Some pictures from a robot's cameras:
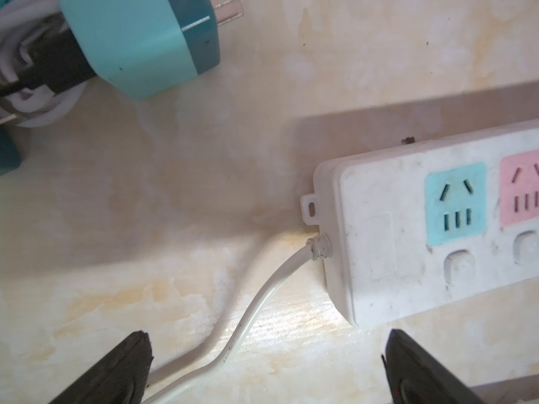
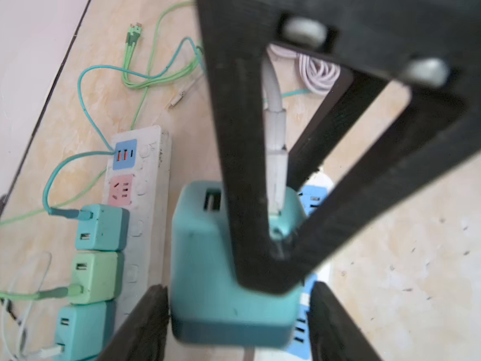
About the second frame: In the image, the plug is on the left.
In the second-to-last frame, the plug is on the left.
